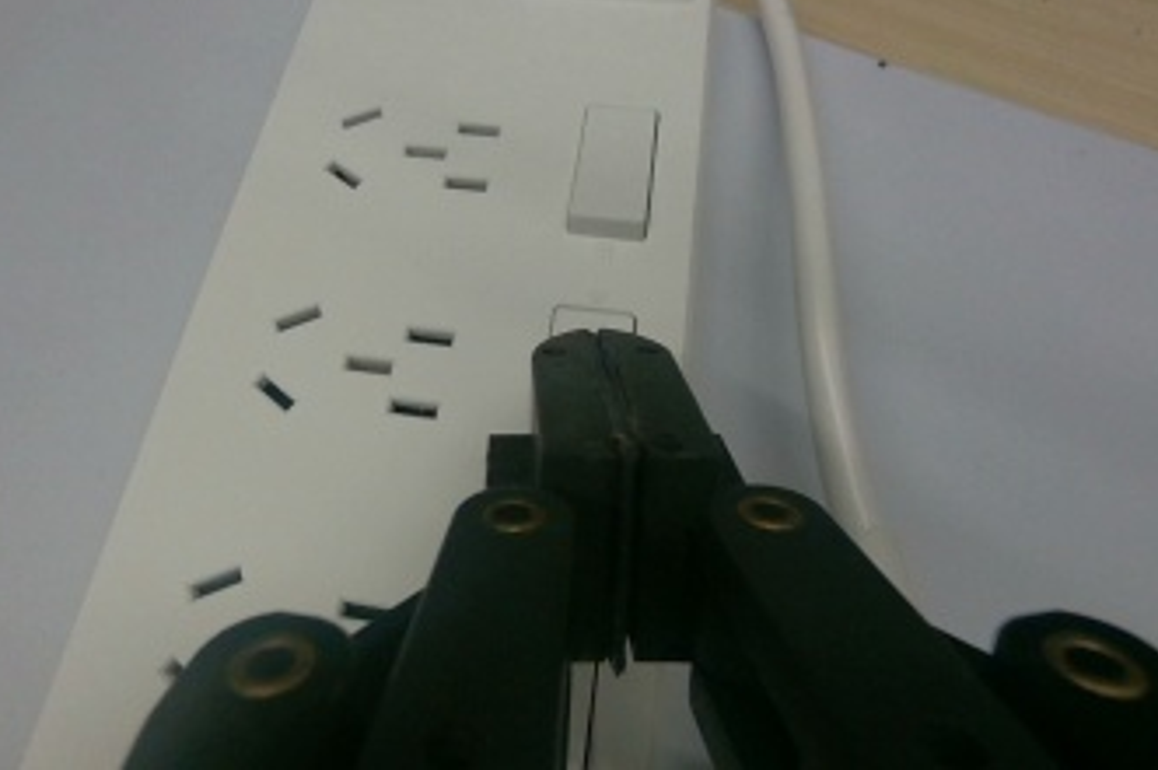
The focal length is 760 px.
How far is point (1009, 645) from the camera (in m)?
0.060
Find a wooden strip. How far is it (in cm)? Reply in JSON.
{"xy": [1107, 29], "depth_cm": 18.9}
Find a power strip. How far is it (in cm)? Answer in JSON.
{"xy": [460, 222], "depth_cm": 13.4}
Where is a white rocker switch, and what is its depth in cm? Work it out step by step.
Pixel: (617, 134)
Opposite edges: (576, 168), (653, 176)
Size in the image = √((653 - 576)² + (176 - 168)²) = 77 px
Real size ≈ 1.4 cm
Depth = focal length × real size / size in the image = 760 × 1.4 / 77 = 13.8 cm
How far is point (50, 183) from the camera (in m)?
0.173
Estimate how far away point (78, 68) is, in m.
0.189
